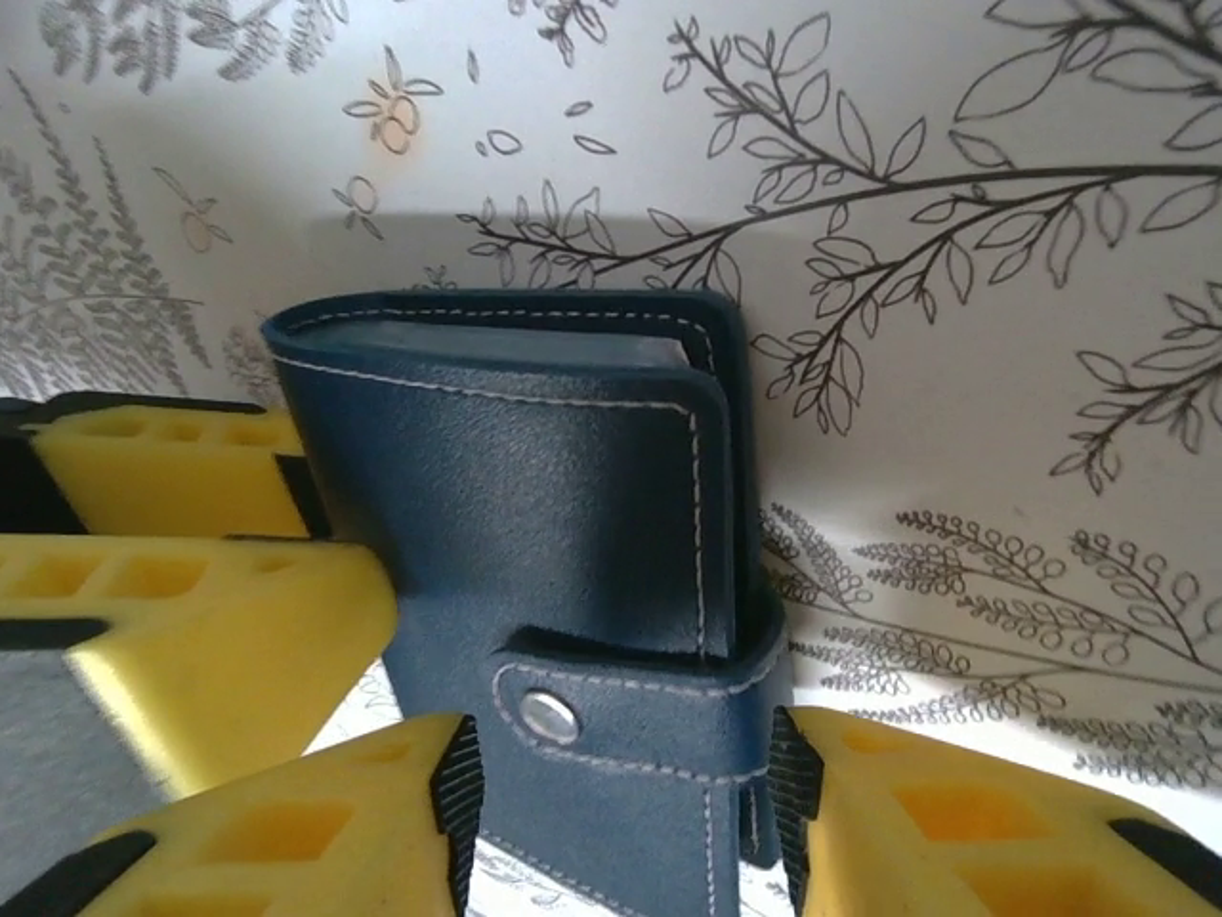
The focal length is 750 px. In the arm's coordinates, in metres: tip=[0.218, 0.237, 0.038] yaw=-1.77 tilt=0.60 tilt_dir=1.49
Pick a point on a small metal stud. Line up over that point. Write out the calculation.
Small metal stud: at (548, 717)
Spot straight below the gripper: (650, 711)
Offset right in the image ≈ -0.016 m
Offset up in the image ≈ -0.007 m
Image right, in the arm's axes = (cos(yaw), sin(yaw)) = (cos(-1.77), sin(-1.77)) = (-0.198, -0.980)
Image up, in the arm's axes = (-sin(yaw), cos(yaw)) = (0.980, -0.198)
Move = offset right * image right + offset up * image up = -0.016 * (-0.198, -0.980) + (-0.007) * (0.980, -0.198) = (-0.004, 0.017) m
New position = tip + move = (0.218, 0.237) + (-0.004, 0.017) = (0.214, 0.254) m
Length of the move = sqrt((-0.004)^2 + 0.017^2) = 0.017 m
Lined up before moving (within 0.02 m)? 0.017 < 0.02, so yes
